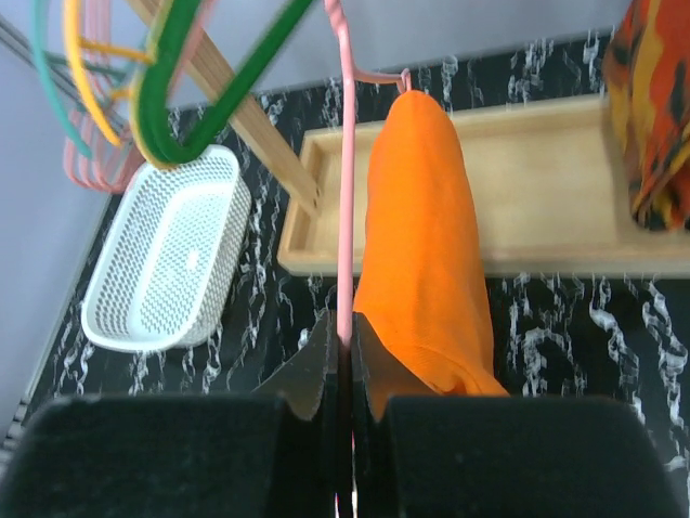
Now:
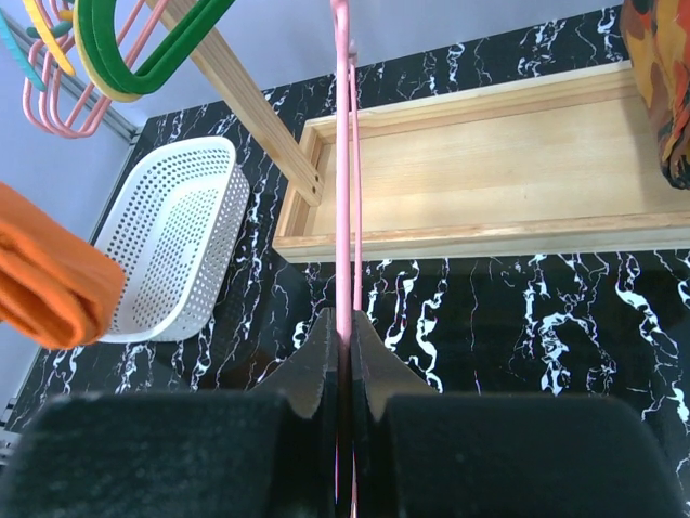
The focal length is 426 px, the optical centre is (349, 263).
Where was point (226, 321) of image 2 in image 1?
[234, 328]
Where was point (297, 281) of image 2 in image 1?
[300, 291]
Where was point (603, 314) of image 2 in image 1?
[578, 330]
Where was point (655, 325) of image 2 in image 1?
[621, 341]
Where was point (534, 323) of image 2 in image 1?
[517, 336]
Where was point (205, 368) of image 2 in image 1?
[215, 373]
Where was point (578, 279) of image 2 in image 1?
[558, 297]
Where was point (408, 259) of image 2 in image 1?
hidden
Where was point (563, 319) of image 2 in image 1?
[543, 333]
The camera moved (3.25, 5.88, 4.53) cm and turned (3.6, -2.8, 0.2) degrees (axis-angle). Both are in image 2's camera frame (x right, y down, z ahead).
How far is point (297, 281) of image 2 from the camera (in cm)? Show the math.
Same point in image 1: (300, 291)
Lens distortion: small
Corrected for the turn = (300, 291) rotated by (-3.6, 2.8, -0.2) degrees = (321, 318)
Shift in y = 318 - 281 = 37 px
Pixels from centre = 318 - 263 = 55 px
Depth = (focal length × move down - pixels from centre × move ahead) / shift = (426 × 5.88 - 55 × 4.53) / 37 = (2504.88 - 249.15) / 37 = 2255.73 / 37 = 61.0 cm
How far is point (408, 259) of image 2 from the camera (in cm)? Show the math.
Same point in image 1: hidden, so can't triangulate
Estimated depth ≈ 56.1 cm
